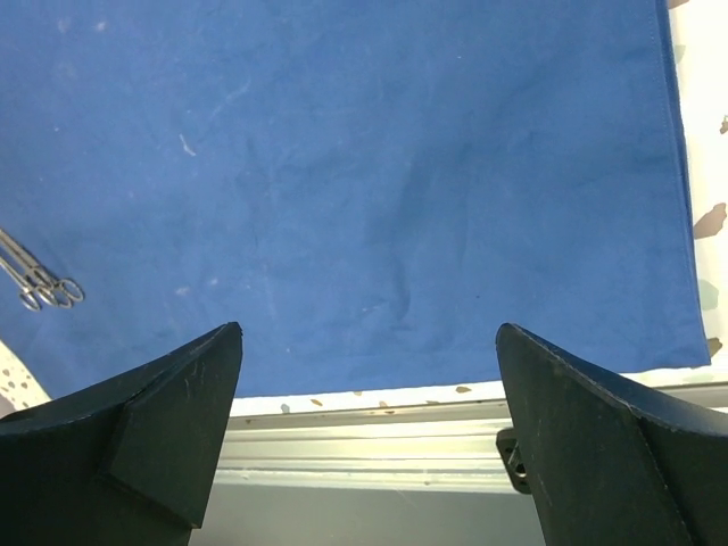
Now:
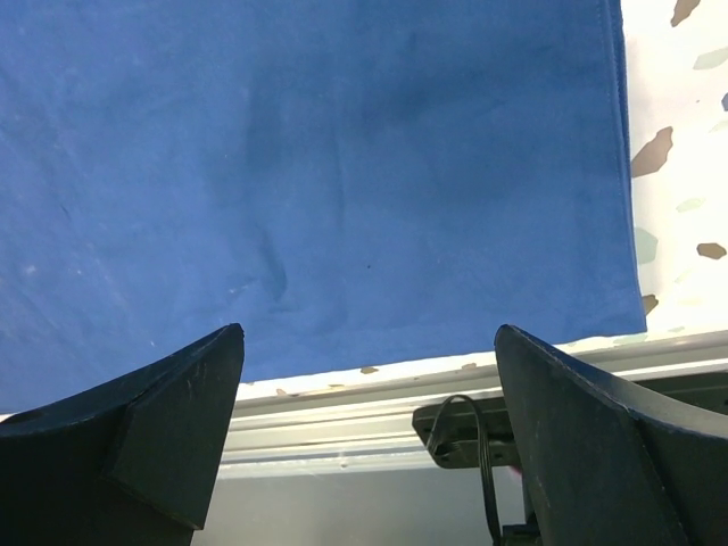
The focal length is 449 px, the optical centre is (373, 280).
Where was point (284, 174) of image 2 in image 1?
[425, 222]
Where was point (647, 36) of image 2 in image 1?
[702, 139]
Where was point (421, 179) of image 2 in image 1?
[527, 231]
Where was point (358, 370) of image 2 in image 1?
[455, 387]
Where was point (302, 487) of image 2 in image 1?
[384, 503]
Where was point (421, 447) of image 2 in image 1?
[502, 469]
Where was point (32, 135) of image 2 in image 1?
[252, 185]
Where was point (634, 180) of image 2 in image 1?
[696, 241]
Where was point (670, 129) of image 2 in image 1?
[724, 204]
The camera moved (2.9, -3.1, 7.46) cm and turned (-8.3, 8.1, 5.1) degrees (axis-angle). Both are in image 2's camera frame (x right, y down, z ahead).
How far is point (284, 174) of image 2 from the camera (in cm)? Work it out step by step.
In image 1: (425, 222)
Lens distortion: small
With the camera's turn undone = (425, 222) rotated by (8.3, -8.1, -5.1) degrees = (353, 153)
Disparity in x = 353 - 284 = 69 px
Pixels from centre = 353 - 373 = -20 px
Depth = (focal length × move right - pixels from centre × move ahead) / disparity = (449 × 2.9 - (-20) × 7.46) / 69 = (1302.1 - (-149.2)) / 69 = 1451.3 / 69 = 21.0 cm
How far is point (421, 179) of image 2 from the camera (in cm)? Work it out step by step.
In image 1: (527, 231)
Lens distortion: small
With the camera's turn undone = (527, 231) rotated by (8.3, -8.1, -5.1) degrees = (454, 156)
Disparity in x = 454 - 421 = 33 px
Pixels from centre = 454 - 373 = 81 px
Depth = (focal length × move right - pixels from centre × move ahead) / disparity = (449 × 2.9 - 81 × 7.46) / 33 = (1302.1 - 604.26) / 33 = 697.84 / 33 = 21.1 cm
